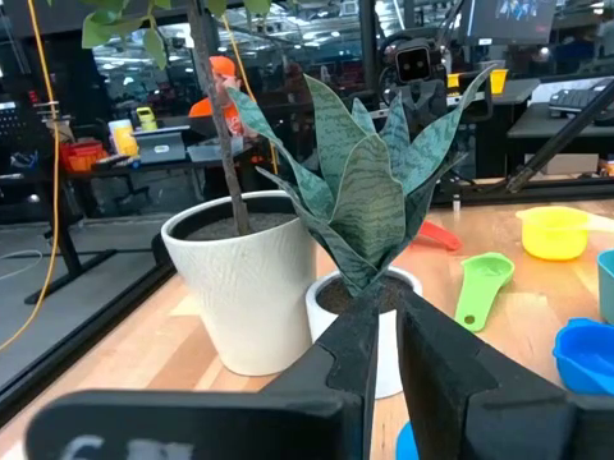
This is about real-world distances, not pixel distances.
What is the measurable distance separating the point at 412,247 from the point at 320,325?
0.304m

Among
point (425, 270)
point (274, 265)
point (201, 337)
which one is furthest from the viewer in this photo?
point (425, 270)

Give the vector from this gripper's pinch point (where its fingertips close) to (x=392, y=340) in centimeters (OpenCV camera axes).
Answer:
(4.3, 6.1, 19.1)

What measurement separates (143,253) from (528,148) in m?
2.938

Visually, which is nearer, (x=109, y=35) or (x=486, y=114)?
(x=109, y=35)

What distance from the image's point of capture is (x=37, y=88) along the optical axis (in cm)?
216.6

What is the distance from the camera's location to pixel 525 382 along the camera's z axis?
2.27 inches

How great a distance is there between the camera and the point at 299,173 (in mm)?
305

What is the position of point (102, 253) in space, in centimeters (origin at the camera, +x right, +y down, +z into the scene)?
(-156.3, 18.4, 333.8)

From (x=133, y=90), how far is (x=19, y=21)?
2.561 feet

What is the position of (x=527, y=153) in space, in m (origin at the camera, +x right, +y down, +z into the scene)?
(0.554, -0.191, 0.991)

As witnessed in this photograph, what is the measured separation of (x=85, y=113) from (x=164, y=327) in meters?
3.533

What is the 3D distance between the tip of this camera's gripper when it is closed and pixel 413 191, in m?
0.188

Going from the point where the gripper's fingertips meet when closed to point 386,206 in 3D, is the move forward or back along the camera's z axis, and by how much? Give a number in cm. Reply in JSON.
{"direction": "forward", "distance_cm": 15.4}

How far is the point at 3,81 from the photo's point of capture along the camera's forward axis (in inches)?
81.64

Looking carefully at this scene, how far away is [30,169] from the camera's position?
7.277 ft

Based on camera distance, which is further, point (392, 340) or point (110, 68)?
point (110, 68)

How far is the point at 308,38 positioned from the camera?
3.112m

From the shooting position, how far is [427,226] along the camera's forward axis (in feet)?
1.926

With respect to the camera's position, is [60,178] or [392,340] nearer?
[392,340]

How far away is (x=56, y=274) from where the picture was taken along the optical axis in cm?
304.8

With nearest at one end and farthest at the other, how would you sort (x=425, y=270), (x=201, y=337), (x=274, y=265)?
(x=274, y=265) < (x=201, y=337) < (x=425, y=270)

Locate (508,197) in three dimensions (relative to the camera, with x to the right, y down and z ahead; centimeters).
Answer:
(35.1, -5.7, 69.0)

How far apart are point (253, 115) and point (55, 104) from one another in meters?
2.357

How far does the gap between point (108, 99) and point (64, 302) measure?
1.669m

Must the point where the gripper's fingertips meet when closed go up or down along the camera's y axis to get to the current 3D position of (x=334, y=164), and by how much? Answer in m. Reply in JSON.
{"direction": "up", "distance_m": 0.065}

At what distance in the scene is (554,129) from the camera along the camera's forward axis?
972 mm
